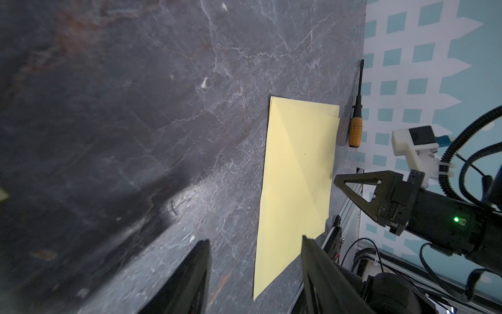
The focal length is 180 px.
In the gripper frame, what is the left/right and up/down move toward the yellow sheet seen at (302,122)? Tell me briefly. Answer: You'd move 2.3 inches right and 1.0 inches up.
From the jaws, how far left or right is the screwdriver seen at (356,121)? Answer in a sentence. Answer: Lining my fingers up with the screwdriver seen at (356,121) takes a sideways move of 7.9 inches right.
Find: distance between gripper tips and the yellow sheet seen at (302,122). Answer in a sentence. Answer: The distance separating the yellow sheet seen at (302,122) from the fingertips is 5.9 inches.
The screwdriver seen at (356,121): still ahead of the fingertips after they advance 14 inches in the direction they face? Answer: No.
